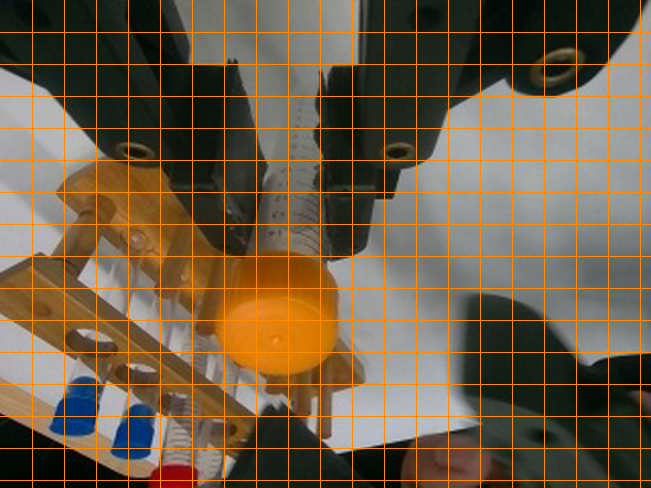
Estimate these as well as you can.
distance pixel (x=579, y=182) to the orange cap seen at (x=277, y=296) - 0.238 metres
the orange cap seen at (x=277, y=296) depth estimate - 0.058 metres
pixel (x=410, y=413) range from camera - 0.414 metres
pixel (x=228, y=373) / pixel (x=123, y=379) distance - 0.068 metres
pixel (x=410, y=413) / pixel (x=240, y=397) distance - 0.158 metres
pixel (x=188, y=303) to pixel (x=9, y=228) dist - 0.114 metres
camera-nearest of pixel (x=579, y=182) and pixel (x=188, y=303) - pixel (x=579, y=182)
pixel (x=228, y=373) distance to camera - 0.276 metres
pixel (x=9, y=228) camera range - 0.268 metres
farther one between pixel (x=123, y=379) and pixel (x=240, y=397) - pixel (x=240, y=397)
